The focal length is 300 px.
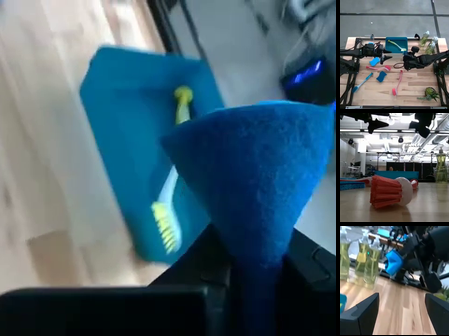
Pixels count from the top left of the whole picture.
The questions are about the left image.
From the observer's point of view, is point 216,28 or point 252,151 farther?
point 216,28

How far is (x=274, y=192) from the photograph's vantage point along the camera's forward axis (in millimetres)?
65

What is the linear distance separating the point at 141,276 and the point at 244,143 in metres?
0.321

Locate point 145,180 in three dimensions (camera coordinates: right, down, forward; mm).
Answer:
(-28, 16, 407)

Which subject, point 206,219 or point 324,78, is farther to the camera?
point 324,78

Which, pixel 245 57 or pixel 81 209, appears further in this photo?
pixel 245 57

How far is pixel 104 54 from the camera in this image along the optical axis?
35.4 centimetres

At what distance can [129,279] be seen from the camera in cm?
34.5

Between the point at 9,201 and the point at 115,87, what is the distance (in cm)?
19.8

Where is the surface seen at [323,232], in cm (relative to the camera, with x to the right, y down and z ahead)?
(133.4, 56.1, 241.6)

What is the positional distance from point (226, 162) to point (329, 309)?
3.4 centimetres

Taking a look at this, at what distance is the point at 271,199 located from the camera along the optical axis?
6.5 centimetres

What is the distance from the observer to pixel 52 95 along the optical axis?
0.365m

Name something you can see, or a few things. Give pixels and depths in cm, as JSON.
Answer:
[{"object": "blue sponge", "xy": [251, 160], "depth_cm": 6.4}]

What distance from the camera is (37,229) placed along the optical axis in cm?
30.9

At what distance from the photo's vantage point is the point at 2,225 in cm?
29.4

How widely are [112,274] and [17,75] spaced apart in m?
0.234

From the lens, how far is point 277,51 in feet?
9.676
